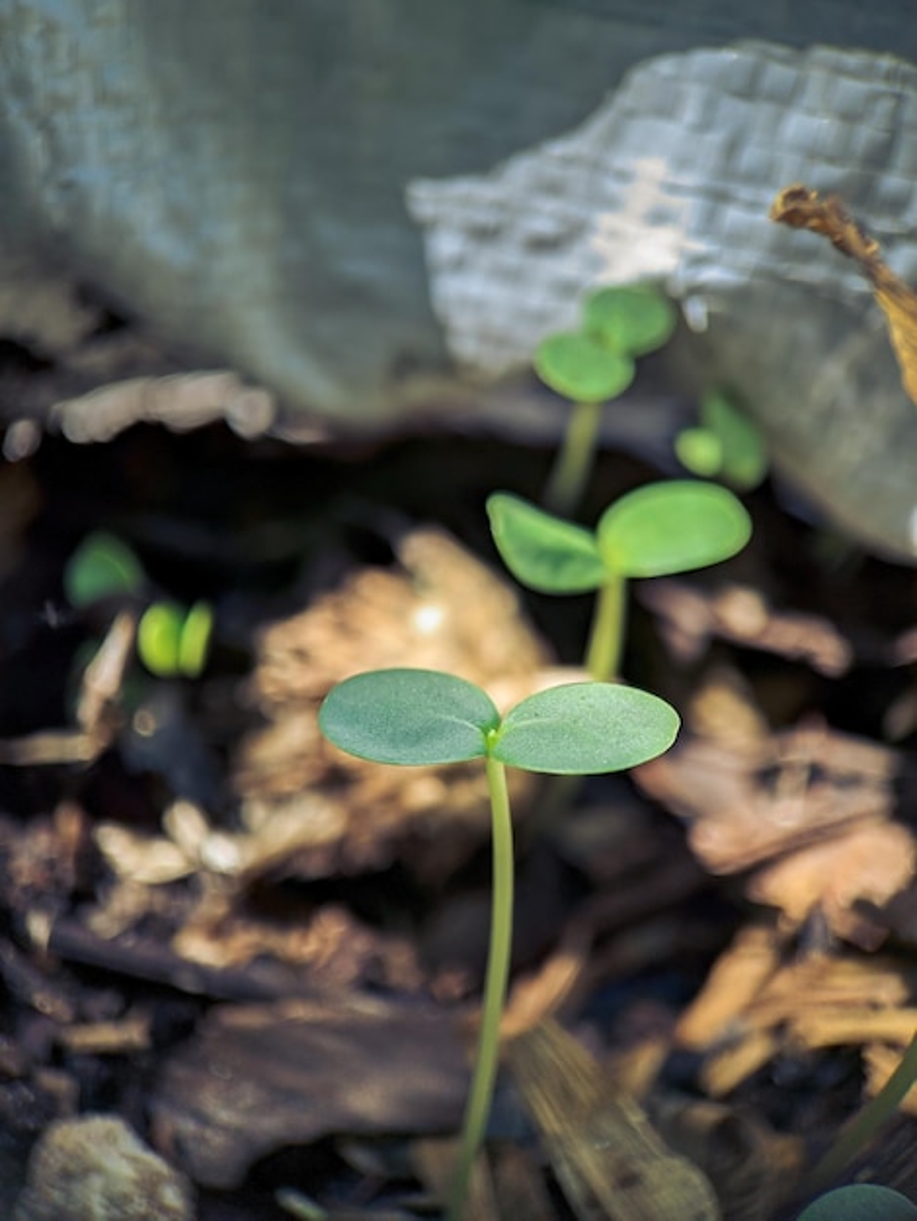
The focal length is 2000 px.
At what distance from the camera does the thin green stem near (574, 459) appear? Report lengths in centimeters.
About 31.0 cm
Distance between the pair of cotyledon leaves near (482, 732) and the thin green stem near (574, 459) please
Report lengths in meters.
About 0.100 m
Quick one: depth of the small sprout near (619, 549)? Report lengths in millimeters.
About 265 mm
